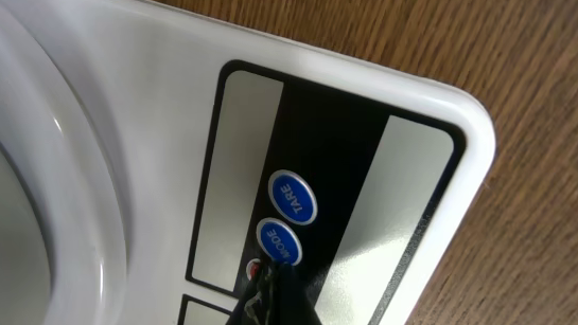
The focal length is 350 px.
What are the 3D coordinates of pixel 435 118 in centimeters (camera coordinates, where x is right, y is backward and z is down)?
(3.0, -7.0, -0.9)

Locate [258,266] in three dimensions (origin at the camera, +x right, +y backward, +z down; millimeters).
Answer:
(-9, -95, 29)

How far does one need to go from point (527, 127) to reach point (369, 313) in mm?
59

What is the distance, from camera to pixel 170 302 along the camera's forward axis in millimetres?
109

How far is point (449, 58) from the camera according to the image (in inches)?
3.14

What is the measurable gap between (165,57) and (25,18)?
0.132 ft

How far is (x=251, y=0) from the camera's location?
0.303ft

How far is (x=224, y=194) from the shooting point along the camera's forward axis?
9.0cm

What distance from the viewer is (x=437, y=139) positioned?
7.1 cm

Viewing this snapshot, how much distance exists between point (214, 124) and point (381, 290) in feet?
0.193

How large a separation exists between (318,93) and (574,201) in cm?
6.4

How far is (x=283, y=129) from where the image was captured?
0.079 metres

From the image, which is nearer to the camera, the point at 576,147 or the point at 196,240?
the point at 576,147

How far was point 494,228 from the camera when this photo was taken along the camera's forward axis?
0.286 feet

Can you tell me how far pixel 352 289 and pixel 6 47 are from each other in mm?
105

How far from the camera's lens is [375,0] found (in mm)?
82

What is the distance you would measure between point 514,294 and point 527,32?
0.214 ft

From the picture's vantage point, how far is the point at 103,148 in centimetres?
9.1

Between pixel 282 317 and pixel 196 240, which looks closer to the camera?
pixel 282 317

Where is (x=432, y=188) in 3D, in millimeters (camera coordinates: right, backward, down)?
(31, -75, 6)

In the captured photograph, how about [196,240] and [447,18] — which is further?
[196,240]
